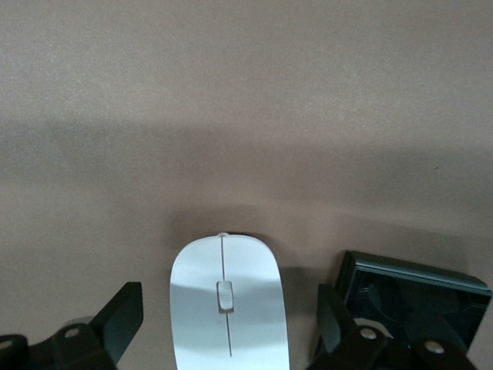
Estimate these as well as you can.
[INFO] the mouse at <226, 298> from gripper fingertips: 25 mm.
